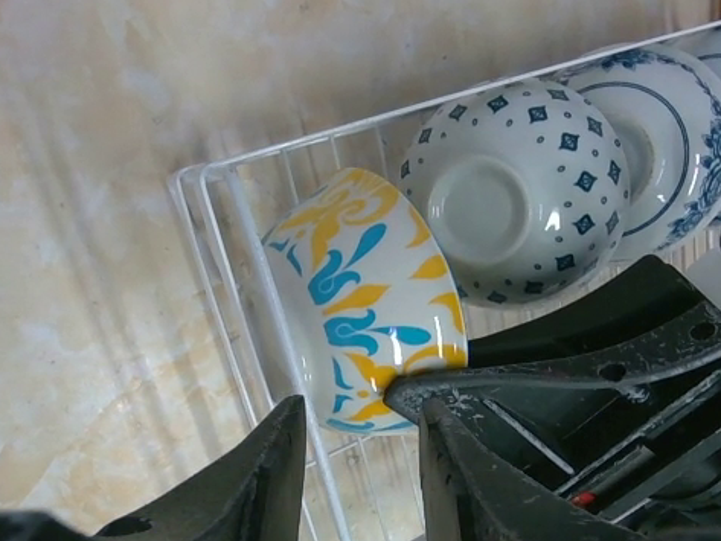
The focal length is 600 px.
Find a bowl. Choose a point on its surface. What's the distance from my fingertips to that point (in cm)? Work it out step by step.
Where the fingertips would meet: at (363, 416), depth: about 14.9 cm
Bowl: at (515, 177), depth: about 25.2 cm
Forward = object depth - fingertip depth = 25.2 - 14.9 = 10.3 cm
Right of the fingertips: about 6.5 cm
Down from the fingertips: about -8.8 cm
Distance = sqrt(forward^2 + right^2 + down^2) = sqrt(10.3^2 + 6.5^2 + (-8.8)^2) = 15.0 cm
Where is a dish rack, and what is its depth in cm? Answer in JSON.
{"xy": [255, 182], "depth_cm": 33.1}
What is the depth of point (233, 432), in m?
0.360
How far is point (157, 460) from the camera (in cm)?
34.4
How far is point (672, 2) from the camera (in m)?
0.428
